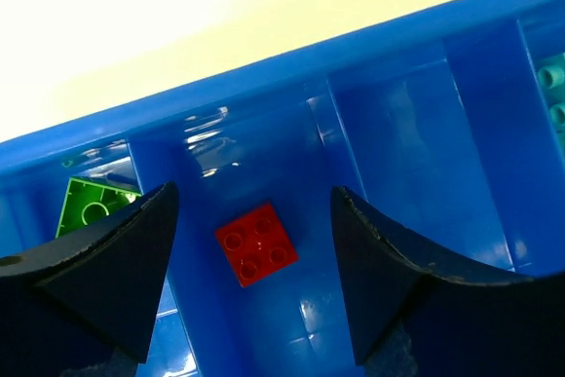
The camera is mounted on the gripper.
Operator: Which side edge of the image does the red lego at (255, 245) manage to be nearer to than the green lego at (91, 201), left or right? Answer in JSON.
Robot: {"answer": "right"}
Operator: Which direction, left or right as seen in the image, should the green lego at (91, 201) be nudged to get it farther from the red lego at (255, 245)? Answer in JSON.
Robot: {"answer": "left"}
